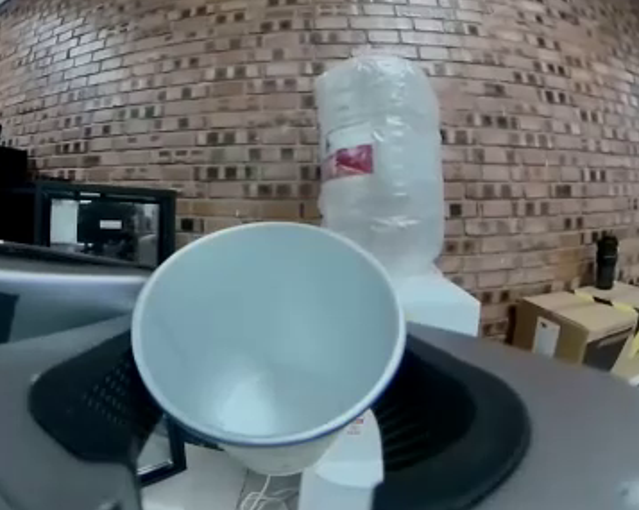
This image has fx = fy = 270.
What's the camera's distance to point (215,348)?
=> around 9.1 cm
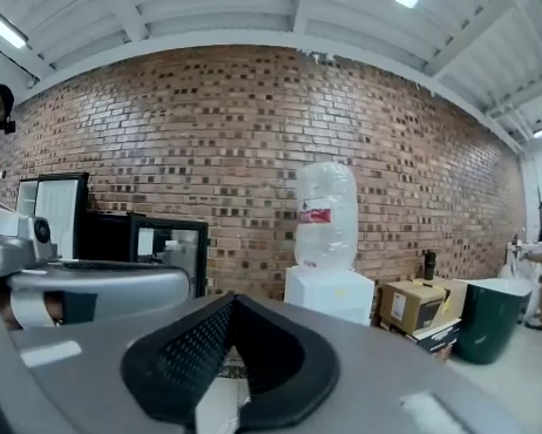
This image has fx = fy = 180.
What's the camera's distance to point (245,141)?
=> around 99.6 cm
